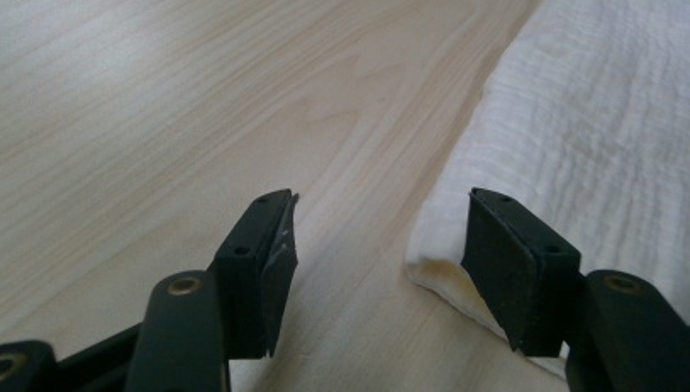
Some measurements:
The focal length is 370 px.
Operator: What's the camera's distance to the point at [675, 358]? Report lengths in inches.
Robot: 2
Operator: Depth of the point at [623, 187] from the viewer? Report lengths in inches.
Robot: 6
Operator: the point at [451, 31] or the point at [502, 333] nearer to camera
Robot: point at [502, 333]
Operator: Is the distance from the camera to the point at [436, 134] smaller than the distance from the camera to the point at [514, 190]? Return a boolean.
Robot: false
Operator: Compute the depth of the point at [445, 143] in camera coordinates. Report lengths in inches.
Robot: 7
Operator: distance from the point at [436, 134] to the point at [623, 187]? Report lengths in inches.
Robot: 3
